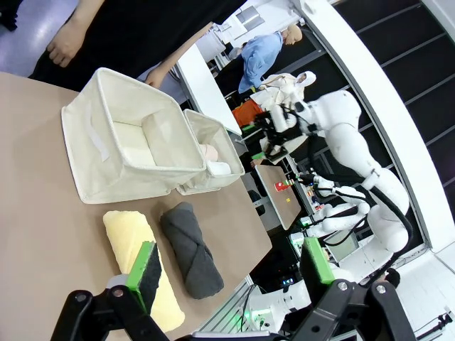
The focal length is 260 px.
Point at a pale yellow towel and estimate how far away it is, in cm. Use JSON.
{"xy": [129, 229], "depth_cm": 40.2}
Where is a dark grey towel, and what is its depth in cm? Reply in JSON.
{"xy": [202, 278], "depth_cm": 50.4}
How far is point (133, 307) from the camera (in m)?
0.088
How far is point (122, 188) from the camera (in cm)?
44.5
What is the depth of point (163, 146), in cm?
65.1
